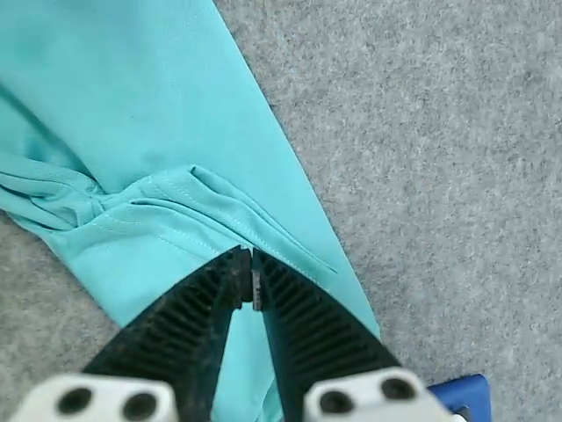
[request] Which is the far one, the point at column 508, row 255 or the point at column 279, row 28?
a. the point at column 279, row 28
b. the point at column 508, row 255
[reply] b
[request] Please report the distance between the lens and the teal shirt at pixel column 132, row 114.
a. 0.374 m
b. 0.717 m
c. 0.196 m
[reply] c
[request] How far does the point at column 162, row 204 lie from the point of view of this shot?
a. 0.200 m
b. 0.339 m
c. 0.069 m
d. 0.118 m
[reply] a
